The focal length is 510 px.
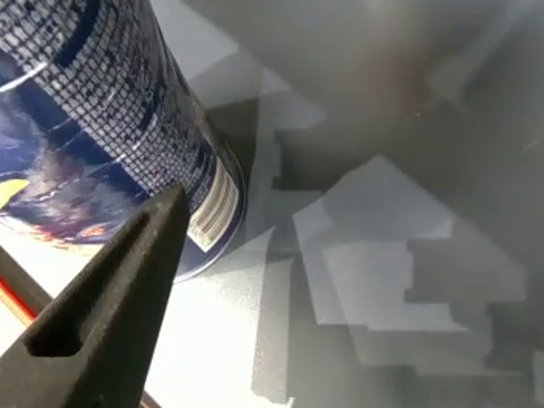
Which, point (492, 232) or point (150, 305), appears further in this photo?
point (492, 232)

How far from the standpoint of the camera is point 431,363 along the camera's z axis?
0.190 m

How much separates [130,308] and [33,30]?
51mm

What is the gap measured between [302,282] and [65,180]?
0.341ft

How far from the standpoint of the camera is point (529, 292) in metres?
0.195

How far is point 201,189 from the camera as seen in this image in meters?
0.176

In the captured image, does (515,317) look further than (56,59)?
Yes

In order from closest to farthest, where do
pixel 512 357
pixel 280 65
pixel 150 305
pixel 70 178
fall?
pixel 150 305, pixel 70 178, pixel 512 357, pixel 280 65

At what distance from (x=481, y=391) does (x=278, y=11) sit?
0.639 feet

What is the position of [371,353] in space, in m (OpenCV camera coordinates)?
(0.039, 0.058, 0.193)

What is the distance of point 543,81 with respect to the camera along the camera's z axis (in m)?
0.231

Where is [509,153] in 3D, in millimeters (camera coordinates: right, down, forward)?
(107, -23, 218)

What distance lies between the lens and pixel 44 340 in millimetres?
83

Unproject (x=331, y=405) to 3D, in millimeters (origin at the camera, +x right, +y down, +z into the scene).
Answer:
(22, 76, 188)

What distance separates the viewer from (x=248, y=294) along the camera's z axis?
20.7cm

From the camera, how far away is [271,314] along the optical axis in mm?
203

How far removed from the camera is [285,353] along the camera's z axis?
7.75 inches

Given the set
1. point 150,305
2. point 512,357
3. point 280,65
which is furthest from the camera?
point 280,65

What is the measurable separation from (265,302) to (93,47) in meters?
0.124

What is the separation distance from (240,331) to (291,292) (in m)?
0.025

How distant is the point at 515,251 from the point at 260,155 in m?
0.118

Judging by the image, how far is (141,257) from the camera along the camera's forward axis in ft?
0.327
